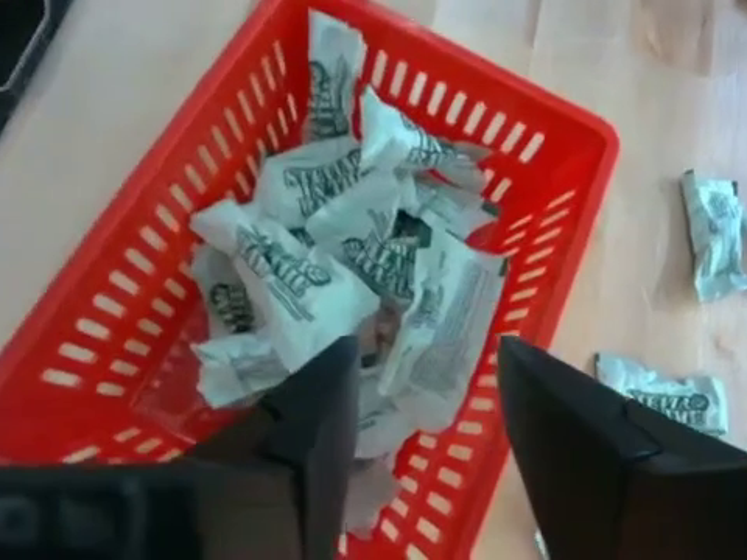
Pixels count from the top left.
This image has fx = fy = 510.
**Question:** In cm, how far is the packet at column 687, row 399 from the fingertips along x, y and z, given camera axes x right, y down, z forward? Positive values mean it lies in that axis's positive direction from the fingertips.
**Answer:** 9.9, 2.6, 7.8

